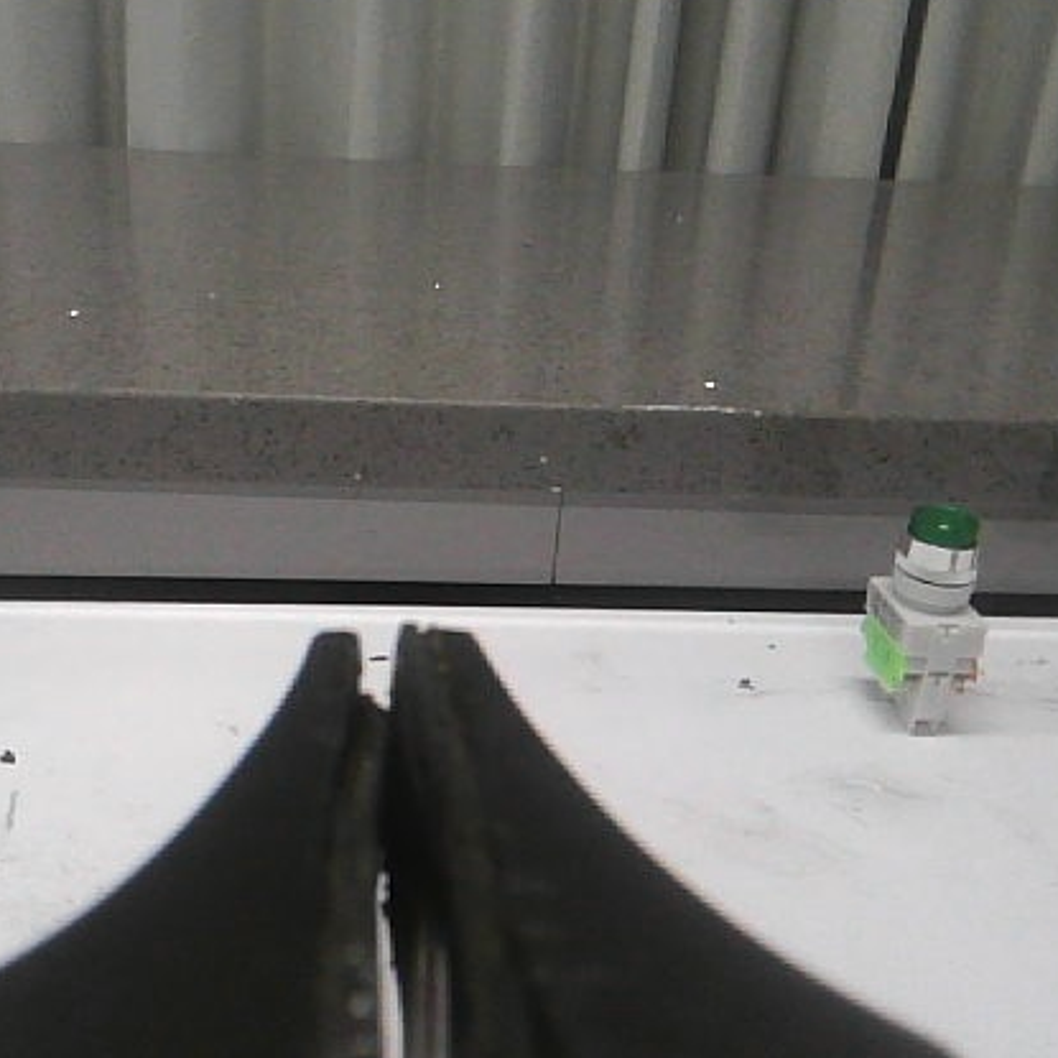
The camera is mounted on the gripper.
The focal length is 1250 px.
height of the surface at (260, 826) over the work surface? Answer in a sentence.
Relative to the work surface, the height of the surface at (260, 826) is 8 in.
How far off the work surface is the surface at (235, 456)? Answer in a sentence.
The surface at (235, 456) is 3 in above the work surface.
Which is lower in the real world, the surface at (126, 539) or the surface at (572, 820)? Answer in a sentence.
The one that's lower is the surface at (126, 539).
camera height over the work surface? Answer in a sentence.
The camera is 10 in above the work surface.
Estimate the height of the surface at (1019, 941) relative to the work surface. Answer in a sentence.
The surface at (1019, 941) is 0 in above the work surface.
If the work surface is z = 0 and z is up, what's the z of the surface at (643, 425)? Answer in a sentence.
Relative to the work surface, the height of the surface at (643, 425) is 3 in.
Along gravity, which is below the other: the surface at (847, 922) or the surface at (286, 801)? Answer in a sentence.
Of the surface at (847, 922) and the surface at (286, 801), the surface at (847, 922) is lower.
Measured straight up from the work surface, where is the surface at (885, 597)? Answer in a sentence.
Relative to the work surface, the height of the surface at (885, 597) is 2 in.
